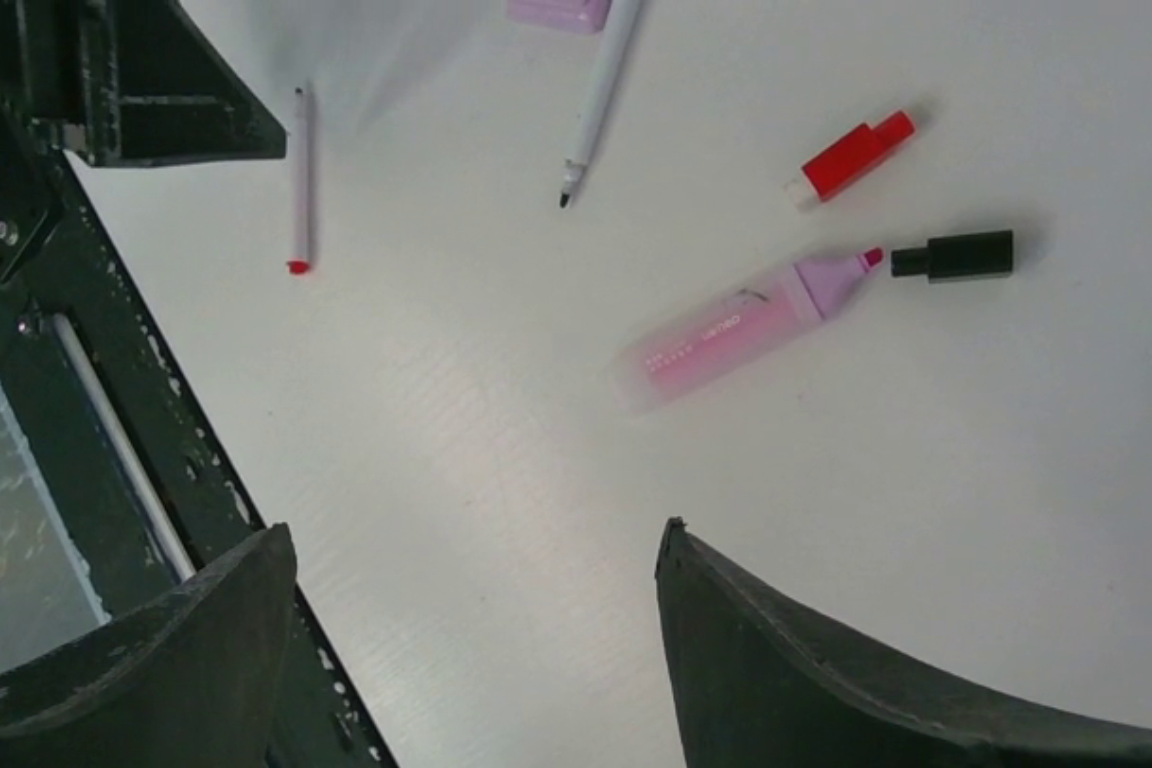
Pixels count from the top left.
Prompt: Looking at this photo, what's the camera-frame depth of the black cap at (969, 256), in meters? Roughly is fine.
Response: 0.25

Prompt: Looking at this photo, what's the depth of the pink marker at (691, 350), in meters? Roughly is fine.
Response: 0.29

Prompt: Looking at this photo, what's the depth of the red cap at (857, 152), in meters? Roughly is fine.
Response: 0.26

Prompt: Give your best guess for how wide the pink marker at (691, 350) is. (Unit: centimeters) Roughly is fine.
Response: 2

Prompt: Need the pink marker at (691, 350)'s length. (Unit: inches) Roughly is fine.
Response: 4

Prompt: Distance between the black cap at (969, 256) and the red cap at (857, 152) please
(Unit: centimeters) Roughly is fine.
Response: 5

